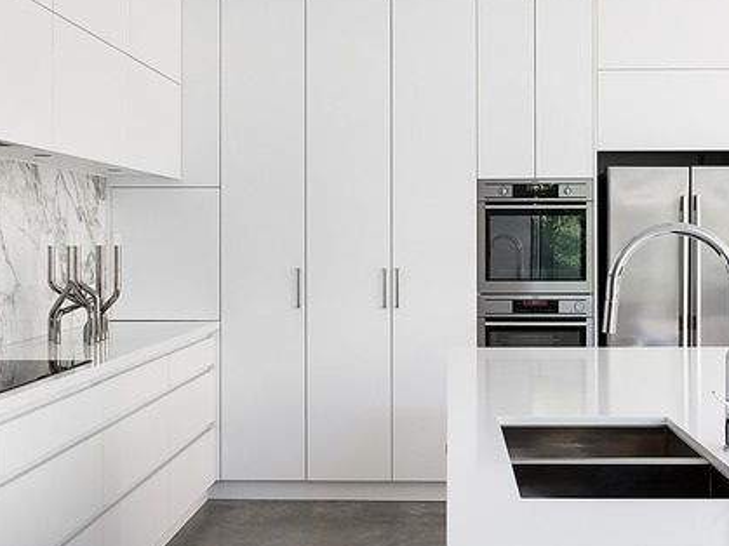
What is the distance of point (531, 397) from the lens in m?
2.34

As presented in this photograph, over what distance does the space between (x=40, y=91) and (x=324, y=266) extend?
1.79 meters

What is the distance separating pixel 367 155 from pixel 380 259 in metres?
0.51

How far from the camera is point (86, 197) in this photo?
4.41 metres

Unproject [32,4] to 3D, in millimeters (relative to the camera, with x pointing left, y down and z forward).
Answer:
(1036, -845, 2978)

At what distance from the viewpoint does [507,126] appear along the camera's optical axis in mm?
4423

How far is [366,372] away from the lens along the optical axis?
4527mm

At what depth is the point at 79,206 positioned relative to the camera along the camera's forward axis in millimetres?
4325

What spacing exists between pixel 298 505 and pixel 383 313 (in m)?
1.02

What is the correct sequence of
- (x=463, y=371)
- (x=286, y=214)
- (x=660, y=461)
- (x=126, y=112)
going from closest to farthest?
(x=660, y=461) < (x=463, y=371) < (x=126, y=112) < (x=286, y=214)

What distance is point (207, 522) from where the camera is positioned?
4307 mm

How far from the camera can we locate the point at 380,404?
178 inches

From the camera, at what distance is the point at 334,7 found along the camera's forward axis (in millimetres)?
4487

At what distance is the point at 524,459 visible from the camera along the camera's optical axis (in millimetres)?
1925

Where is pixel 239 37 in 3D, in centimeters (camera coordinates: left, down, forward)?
(61, -116, 456)

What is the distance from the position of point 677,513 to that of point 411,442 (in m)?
3.24

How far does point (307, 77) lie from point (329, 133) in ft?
0.96

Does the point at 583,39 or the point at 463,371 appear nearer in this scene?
the point at 463,371

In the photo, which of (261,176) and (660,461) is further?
(261,176)

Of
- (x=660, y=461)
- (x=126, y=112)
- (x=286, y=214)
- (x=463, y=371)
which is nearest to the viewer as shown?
(x=660, y=461)

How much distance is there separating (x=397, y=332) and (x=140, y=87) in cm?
163

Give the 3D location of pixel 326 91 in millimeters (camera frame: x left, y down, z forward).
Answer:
(182, -888, 4511)

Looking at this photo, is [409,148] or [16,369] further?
[409,148]
